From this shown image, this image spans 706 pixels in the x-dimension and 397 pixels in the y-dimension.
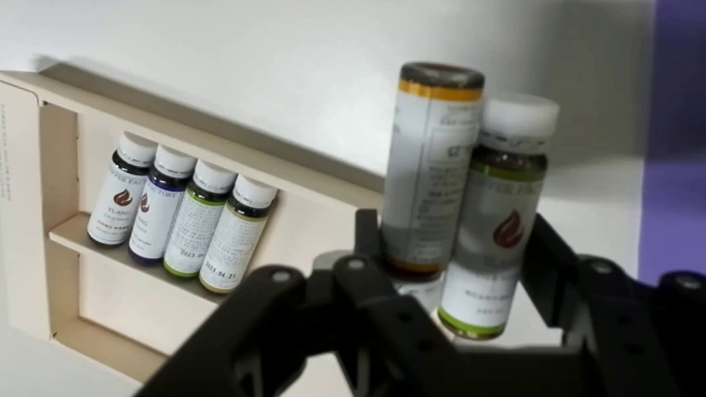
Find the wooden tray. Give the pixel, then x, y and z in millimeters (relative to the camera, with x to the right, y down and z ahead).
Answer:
(219, 148), at (-70, -26, 256)

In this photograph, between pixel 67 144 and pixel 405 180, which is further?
pixel 67 144

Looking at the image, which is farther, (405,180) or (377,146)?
(377,146)

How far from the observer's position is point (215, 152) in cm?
24.9

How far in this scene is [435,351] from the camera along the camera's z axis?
87 mm

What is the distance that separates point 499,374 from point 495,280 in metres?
0.064

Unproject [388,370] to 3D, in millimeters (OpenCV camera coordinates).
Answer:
(6, 30, 88)

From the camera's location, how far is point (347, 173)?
256 millimetres

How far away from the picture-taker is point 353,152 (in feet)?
0.822

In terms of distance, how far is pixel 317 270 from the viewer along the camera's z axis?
0.131 meters

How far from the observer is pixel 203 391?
0.274 ft

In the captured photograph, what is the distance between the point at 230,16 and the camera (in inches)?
9.66

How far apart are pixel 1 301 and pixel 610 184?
438 mm

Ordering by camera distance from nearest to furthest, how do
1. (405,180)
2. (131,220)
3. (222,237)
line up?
(405,180) → (222,237) → (131,220)

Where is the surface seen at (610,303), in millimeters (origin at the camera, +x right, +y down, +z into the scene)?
(54, 22, 102)

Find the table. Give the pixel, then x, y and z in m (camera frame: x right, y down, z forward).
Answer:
(252,18), at (-0.050, -0.090, 0.241)

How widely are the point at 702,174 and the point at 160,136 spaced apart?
0.833ft

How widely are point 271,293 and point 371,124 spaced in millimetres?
147

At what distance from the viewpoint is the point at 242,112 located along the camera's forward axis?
263mm
